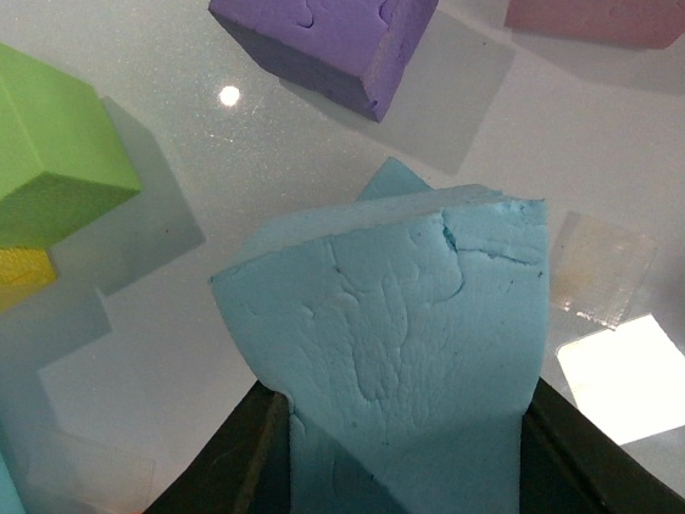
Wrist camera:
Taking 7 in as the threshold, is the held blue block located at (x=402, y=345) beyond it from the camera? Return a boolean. False
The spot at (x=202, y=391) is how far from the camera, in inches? Approximately 9.3 in
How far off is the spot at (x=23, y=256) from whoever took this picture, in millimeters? Approximately 232 mm
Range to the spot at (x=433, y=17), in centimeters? Approximately 21.7 cm
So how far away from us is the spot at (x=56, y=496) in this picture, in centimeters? Approximately 25.0 cm
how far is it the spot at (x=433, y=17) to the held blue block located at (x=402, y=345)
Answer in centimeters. Approximately 18.5 cm
